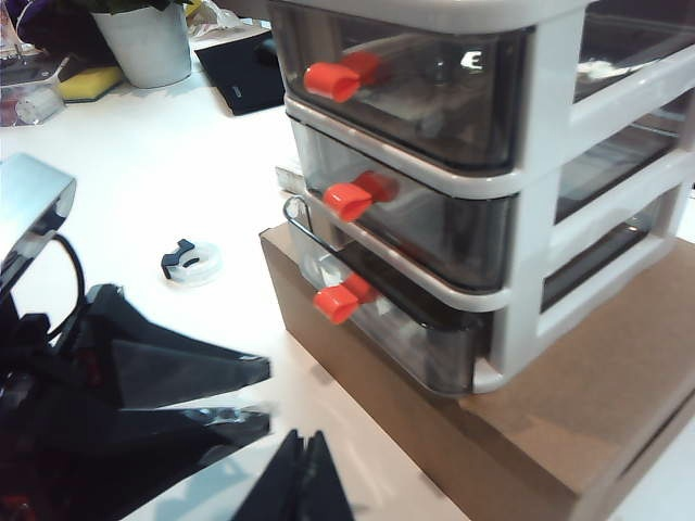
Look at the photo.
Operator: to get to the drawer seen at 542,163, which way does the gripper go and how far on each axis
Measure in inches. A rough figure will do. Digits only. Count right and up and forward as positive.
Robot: (3, 1, 3)
